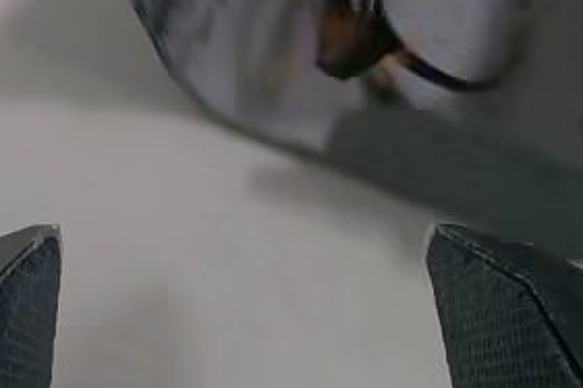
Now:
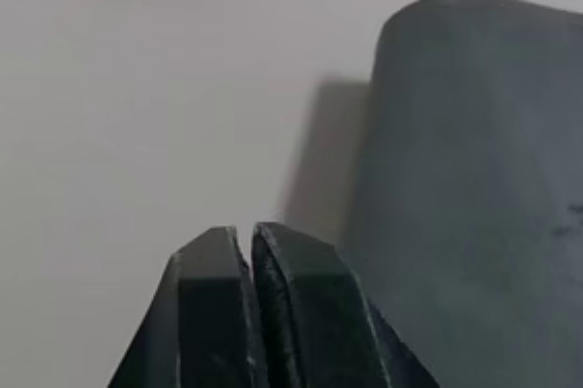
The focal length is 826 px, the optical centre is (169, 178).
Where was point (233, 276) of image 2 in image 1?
on the gripper
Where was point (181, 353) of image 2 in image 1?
on the gripper
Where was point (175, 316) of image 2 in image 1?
on the gripper
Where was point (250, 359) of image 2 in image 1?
on the gripper
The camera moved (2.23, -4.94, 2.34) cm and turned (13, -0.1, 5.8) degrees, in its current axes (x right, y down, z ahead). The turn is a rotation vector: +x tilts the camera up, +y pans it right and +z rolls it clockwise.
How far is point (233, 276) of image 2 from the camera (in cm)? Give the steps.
Match in image 1: it moves with the camera, so can't triangulate
Depth by eye ≈ 7.7 cm
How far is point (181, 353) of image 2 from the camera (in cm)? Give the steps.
Match in image 1: it moves with the camera, so can't triangulate
Depth by eye ≈ 6.8 cm
